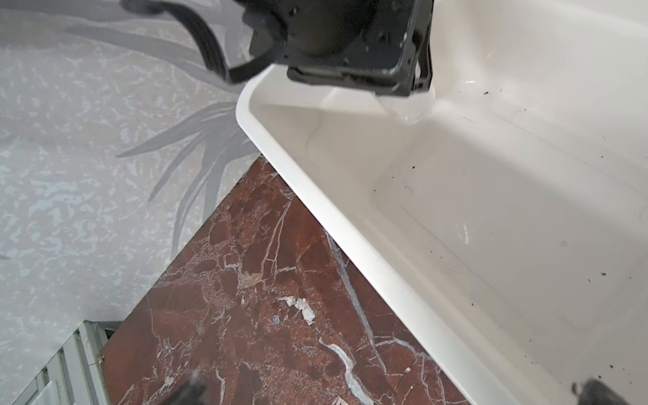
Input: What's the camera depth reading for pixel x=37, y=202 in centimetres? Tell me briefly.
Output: The camera sees pixel x=37, y=202 at a depth of 50.0 cm.
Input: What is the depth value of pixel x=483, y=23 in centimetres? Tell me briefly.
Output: The distance from the camera to pixel x=483, y=23 is 32.0 cm.
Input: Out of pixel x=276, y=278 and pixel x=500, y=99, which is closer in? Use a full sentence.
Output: When pixel x=276, y=278 and pixel x=500, y=99 are compared by distance to the camera, the closer is pixel x=500, y=99.
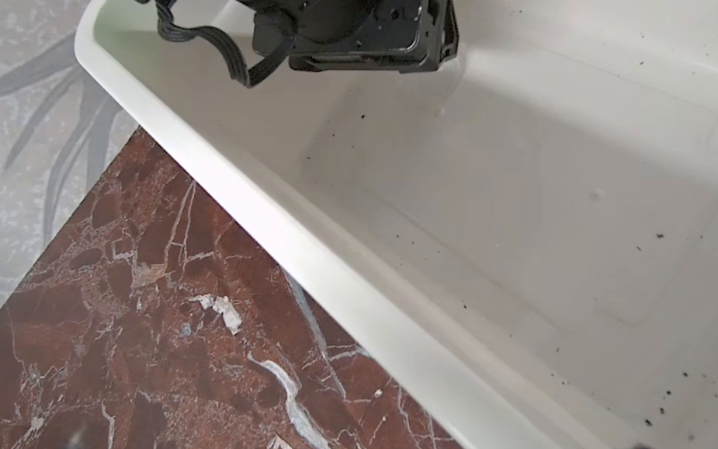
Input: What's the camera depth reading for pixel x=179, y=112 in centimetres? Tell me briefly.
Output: The camera sees pixel x=179, y=112 at a depth of 21.0 cm.
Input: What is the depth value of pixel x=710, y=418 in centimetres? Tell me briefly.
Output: The distance from the camera to pixel x=710, y=418 is 24.3 cm.
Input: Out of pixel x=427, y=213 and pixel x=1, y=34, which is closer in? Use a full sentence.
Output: When pixel x=427, y=213 and pixel x=1, y=34 are compared by distance to the camera, the closer is pixel x=427, y=213.
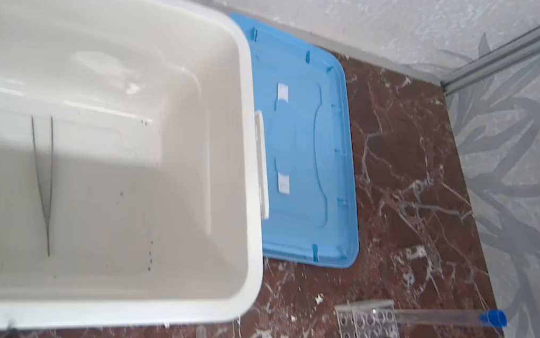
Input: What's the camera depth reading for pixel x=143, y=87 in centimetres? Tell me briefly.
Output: The camera sees pixel x=143, y=87 at a depth of 37.4 cm.
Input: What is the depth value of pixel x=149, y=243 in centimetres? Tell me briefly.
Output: The distance from the camera to pixel x=149, y=243 is 38.7 cm.
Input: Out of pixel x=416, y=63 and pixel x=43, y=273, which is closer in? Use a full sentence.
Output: When pixel x=416, y=63 and pixel x=43, y=273 are compared by distance to the camera, the closer is pixel x=43, y=273.
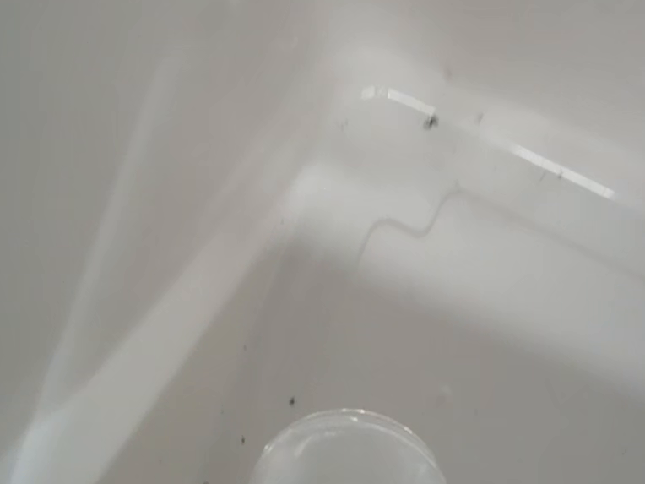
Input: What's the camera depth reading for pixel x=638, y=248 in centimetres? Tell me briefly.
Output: The camera sees pixel x=638, y=248 at a depth of 20.1 cm.
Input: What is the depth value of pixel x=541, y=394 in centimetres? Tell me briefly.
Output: The distance from the camera to pixel x=541, y=394 is 20.8 cm.
